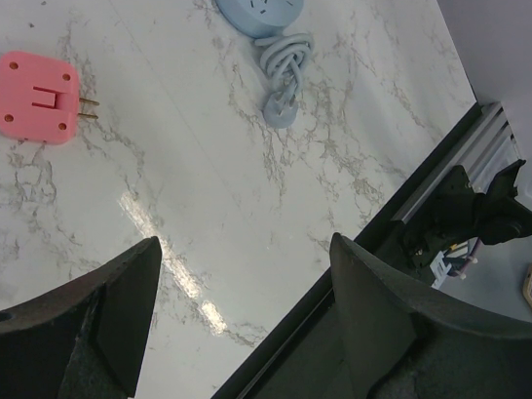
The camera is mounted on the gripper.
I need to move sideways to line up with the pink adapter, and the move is 0.157 m to the left.
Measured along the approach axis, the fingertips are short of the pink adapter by 0.159 m.
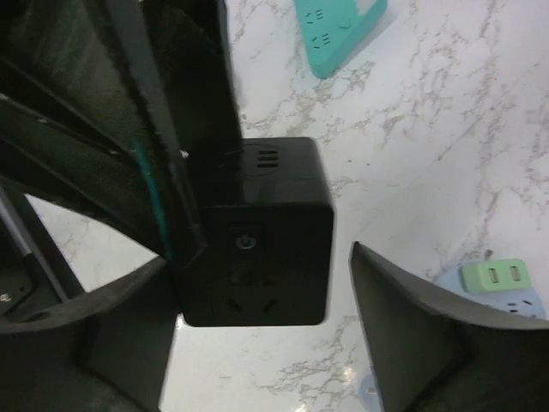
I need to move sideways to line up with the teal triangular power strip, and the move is 0.085 m to the right.
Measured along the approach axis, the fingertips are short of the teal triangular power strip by 0.376 m.
